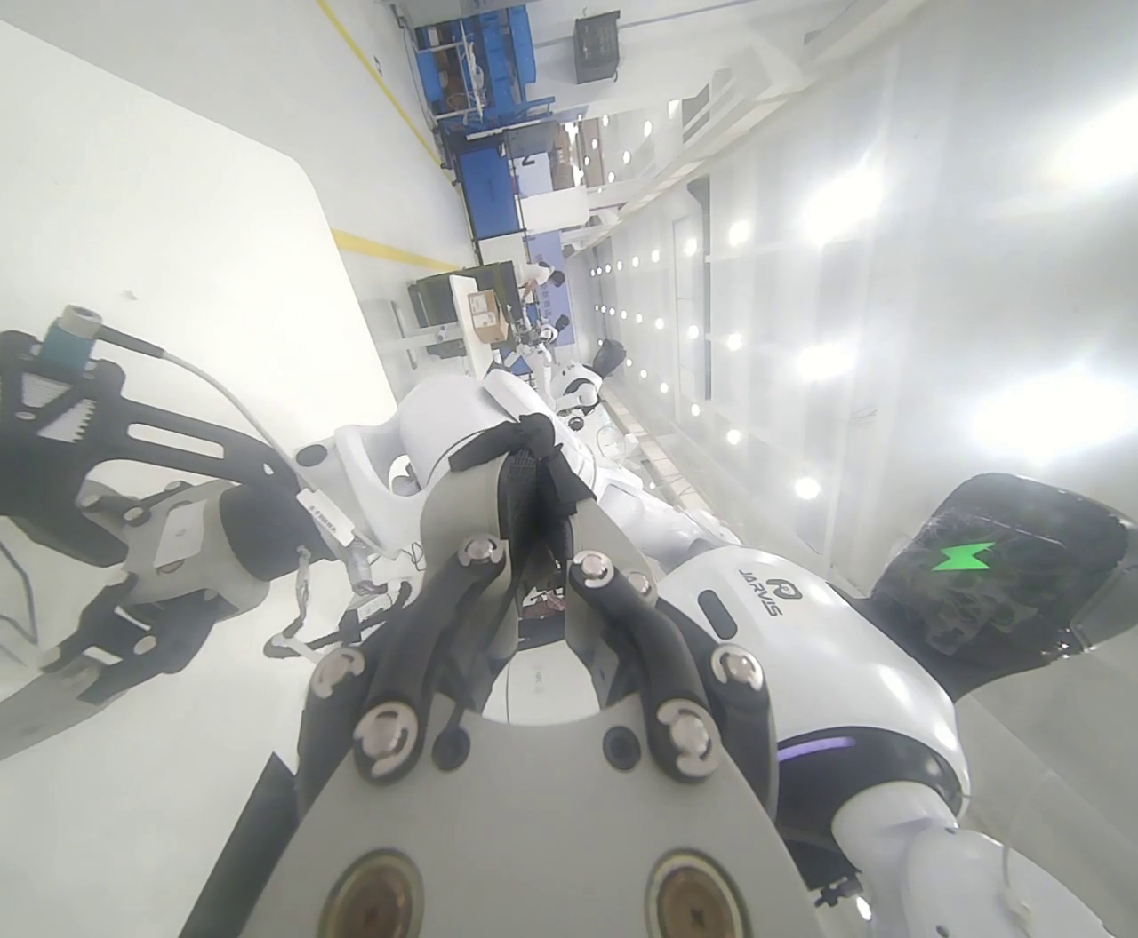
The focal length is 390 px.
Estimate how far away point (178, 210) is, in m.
0.408
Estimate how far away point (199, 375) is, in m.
0.383
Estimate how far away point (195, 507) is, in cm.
21.1
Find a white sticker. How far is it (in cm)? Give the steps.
Location: (183, 532)
Edge pixels: (174, 561), (194, 501)
Size in pixels = sqrt((194 - 174)^2 + (561 - 501)^2) = 63 px
True size: about 3.4 cm
Depth = focal length * true size / size in pixels = 390 * 3.4 / 63 = 21.0 cm
